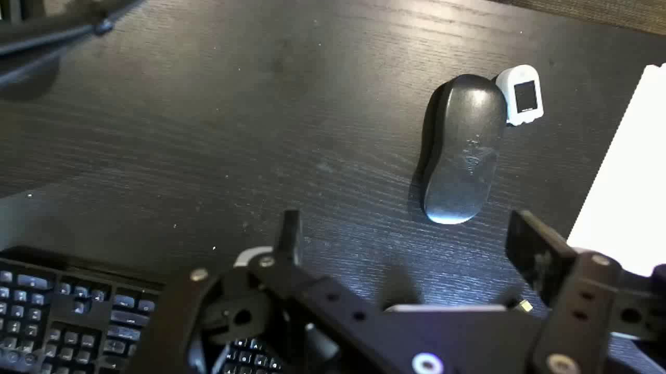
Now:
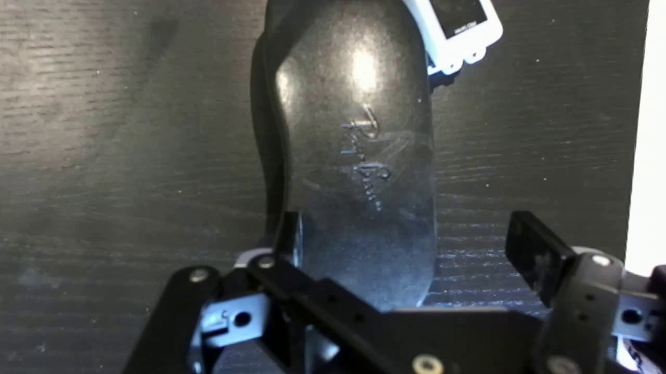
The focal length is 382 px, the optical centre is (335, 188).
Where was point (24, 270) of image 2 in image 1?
[322, 164]
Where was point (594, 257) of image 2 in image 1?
on the gripper
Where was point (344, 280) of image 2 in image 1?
[448, 198]
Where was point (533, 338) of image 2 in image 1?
on the gripper
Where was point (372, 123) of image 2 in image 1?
[478, 142]
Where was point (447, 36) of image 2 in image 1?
[518, 111]
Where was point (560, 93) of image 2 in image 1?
[565, 142]
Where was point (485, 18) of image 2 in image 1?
[536, 108]
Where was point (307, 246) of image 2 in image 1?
[440, 181]
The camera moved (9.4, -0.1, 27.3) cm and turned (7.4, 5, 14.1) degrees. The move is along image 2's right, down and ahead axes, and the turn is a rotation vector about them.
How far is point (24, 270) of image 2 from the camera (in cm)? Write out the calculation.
Same point in image 1: (322, 164)
Lens distortion: small
With the camera's turn undone = (322, 164) rotated by (-7.4, -5, -14.1) degrees = (289, 221)
Parallax in x = 289 - 24 = 265 px
Pixels from centre = 289 - 335 = -46 px
Depth = (focal length · move right - pixels from centre · move ahead) / parallax = (382 · 9.4 - (-46) · 27.3) / 265 = (3590.8 - (-1255.8)) / 265 = 4846.6 / 265 = 18.3 cm
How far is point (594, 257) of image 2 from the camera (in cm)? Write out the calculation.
Same point in image 1: it moves with the camera, so can't triangulate
Depth by eye ≈ 11.8 cm
